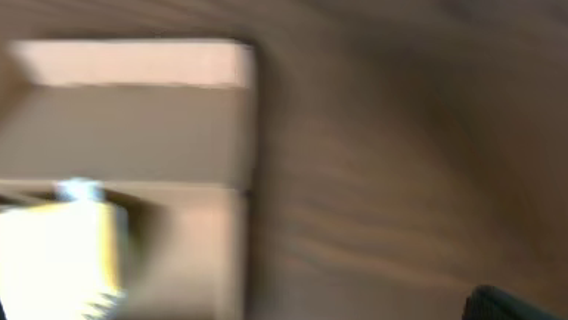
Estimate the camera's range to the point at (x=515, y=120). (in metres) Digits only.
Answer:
0.438
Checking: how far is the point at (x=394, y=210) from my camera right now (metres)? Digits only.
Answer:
0.413
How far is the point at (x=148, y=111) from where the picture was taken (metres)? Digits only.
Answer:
0.371
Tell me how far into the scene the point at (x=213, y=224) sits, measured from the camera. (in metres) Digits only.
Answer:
0.397
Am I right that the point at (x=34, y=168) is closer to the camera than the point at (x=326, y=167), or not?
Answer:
yes
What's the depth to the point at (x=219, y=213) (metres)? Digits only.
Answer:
0.399
